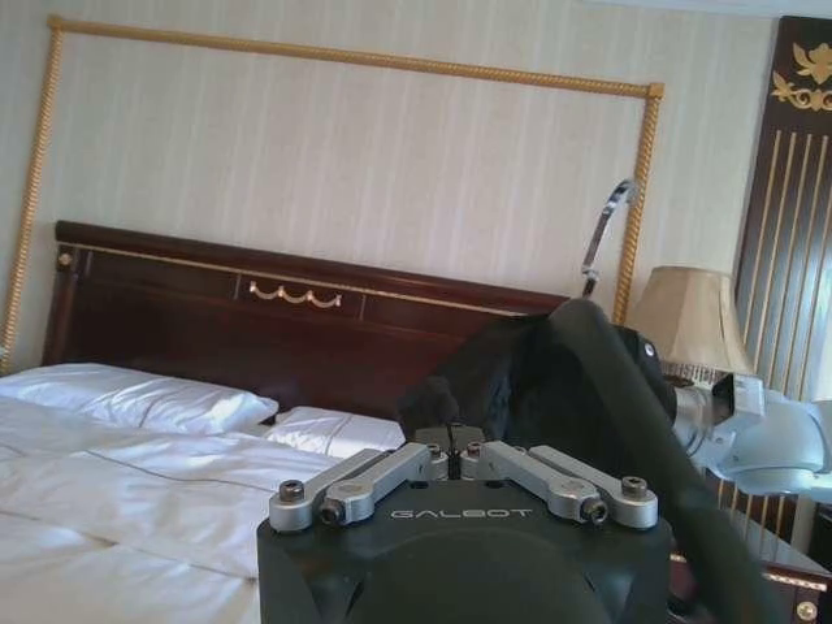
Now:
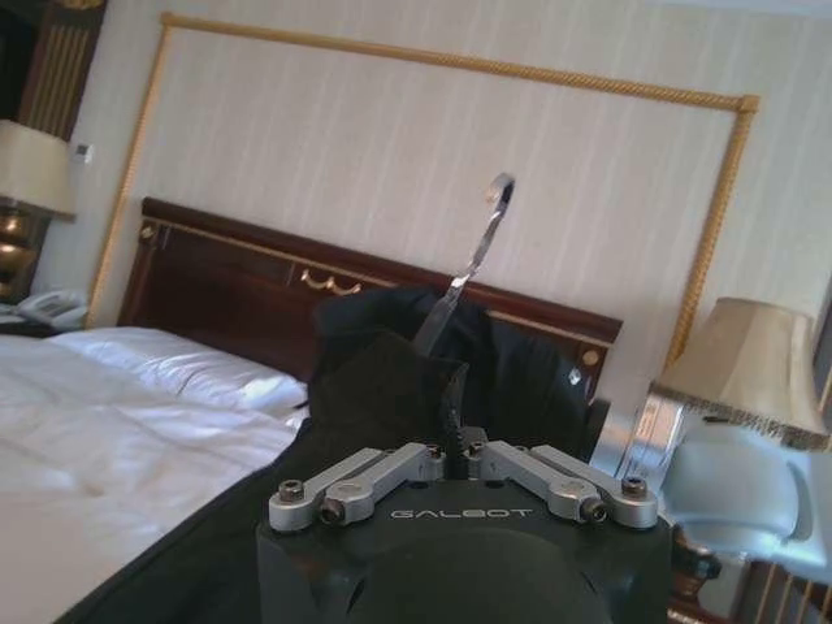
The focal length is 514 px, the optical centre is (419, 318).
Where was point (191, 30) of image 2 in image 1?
[86, 35]
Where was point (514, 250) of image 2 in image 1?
[461, 241]
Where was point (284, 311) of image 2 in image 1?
[234, 326]
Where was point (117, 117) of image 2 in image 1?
[7, 134]
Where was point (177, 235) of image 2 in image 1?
[101, 259]
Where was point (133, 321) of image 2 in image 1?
[61, 358]
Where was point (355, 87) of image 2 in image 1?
[281, 90]
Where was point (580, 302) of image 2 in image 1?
[528, 284]
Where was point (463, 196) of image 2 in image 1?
[405, 193]
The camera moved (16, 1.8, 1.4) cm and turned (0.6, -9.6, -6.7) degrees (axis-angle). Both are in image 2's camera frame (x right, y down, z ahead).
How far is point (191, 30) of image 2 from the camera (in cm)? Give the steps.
Match in image 1: (86, 35)
Lens distortion: small
Corrected for the turn = (86, 35) rotated by (-0.6, 9.6, 6.7) degrees = (229, 36)
Shift in x = 229 - 191 = 38 px
Pixels from centre = 229 - 419 = -190 px
Depth = (focal length * move right - pixels from centre * move ahead) / shift = (514 * 16 - (-190) * 1.4) / 38 = (8224 - (-266)) / 38 = 8490 / 38 = 223.4 cm
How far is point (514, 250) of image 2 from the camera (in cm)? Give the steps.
Match in image 1: (461, 241)
Lens distortion: small
Corrected for the turn = (461, 241) rotated by (-0.6, 9.6, 6.7) degrees = (558, 255)
Shift in x = 558 - 514 = 44 px
Pixels from centre = 558 - 419 = 139 px
Depth = (focal length * move right - pixels from centre * move ahead) / shift = (514 * 16 - 139 * 1.4) / 44 = (8224 - 194.6) / 44 = 8029.4 / 44 = 182.5 cm
